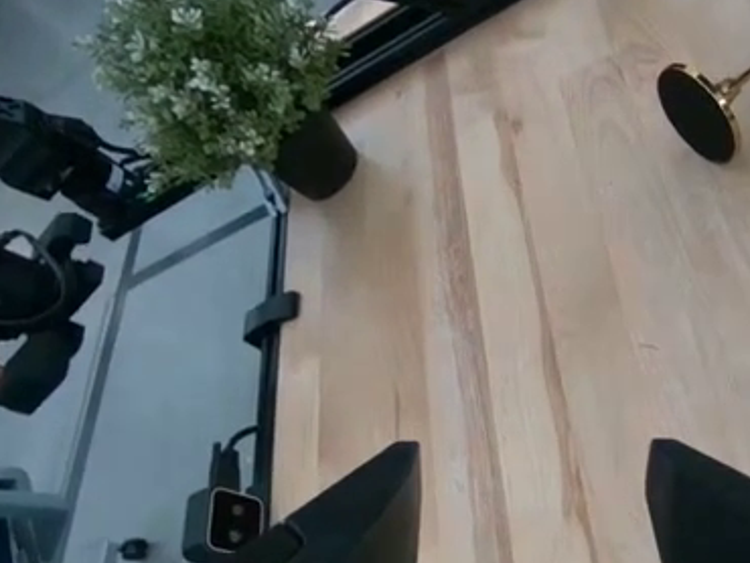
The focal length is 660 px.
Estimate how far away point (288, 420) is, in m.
0.513
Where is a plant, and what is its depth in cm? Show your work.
Location: (215, 67)
Endpoints: (108, 89), (329, 89)
Size in pixels = 329 - 108 = 221 px
Real size ~ 16.1 cm
Depth = focal length * real size / size in pixels = 660 * 16.1 / 221 = 48.1 cm
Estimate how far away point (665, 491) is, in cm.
9.7
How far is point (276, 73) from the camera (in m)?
0.471
